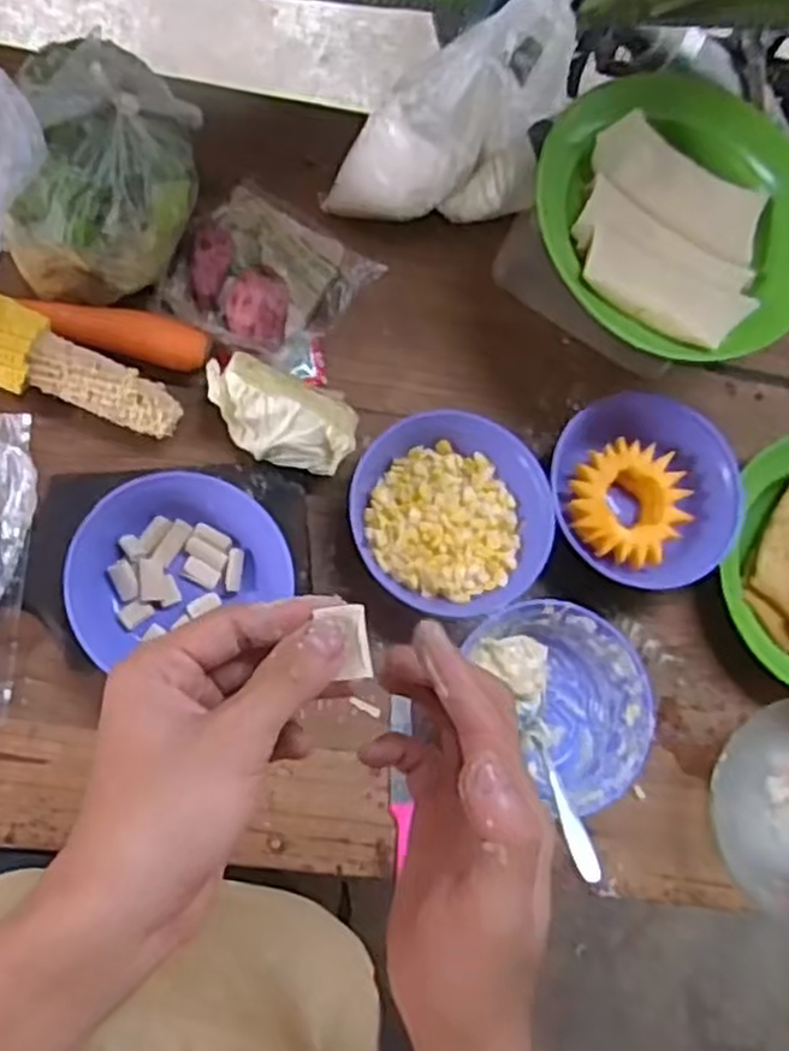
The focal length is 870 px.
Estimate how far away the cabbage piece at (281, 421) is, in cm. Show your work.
Edges: (206, 381), (356, 448)
Physical size ≈ 11.5 cm
Apparent size = sqrt((356 - 206)^2 + (448 - 381)^2) = 164 px
Distance from the camera = focal length * physical size / apparent size = 870 * 11.5 / 164 = 61.0 cm
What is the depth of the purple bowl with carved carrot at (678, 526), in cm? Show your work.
Edges: (646, 393), (646, 591)
Physical size ≈ 15.0 cm
Apparent size = 591 - 393 = 198 px
Distance from the camera = focal length * physical size / apparent size = 870 * 15.0 / 198 = 65.9 cm
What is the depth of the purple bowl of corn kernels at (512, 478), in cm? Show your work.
Edges: (451, 410), (451, 621)
Physical size ≈ 15.3 cm
Apparent size = 621 - 410 = 211 px
Distance from the camera = focal length * physical size / apparent size = 870 * 15.3 / 211 = 63.1 cm
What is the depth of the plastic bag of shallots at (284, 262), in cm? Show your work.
Edges: (190, 226), (339, 318)
Physical size ≈ 13.0 cm
Apparent size = sqrt((339 - 190)^2 + (318 - 226)^2) = 175 px
Distance from the camera = focal length * physical size / apparent size = 870 * 13.0 / 175 = 64.6 cm
